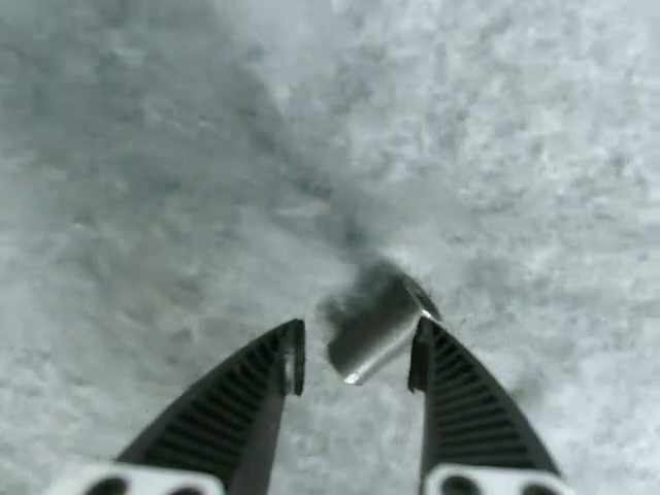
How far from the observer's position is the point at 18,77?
0.482ft

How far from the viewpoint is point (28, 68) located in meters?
0.146

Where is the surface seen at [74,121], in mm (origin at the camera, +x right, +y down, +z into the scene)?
(-85, -40, 148)

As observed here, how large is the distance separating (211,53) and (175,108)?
0.066ft

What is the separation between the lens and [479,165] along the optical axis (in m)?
0.138

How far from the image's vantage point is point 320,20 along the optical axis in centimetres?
13.3

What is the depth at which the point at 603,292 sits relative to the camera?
14.3 centimetres

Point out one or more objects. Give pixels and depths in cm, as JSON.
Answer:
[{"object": "sleeve", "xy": [376, 330], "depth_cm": 14.1}, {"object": "mat", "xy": [156, 156], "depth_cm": 14.8}]

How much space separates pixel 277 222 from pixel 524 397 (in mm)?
100

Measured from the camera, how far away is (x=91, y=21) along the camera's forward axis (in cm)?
14.0

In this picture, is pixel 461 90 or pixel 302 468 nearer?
pixel 461 90

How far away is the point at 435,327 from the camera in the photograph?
0.121 metres

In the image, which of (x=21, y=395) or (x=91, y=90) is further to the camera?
(x=21, y=395)

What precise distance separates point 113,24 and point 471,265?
0.430 ft

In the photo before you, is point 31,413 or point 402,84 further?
point 31,413

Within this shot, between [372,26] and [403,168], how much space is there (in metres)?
0.041

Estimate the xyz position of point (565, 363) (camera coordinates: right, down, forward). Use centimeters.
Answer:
(7.2, 3.7, 15.0)

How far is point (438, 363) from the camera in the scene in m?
0.107
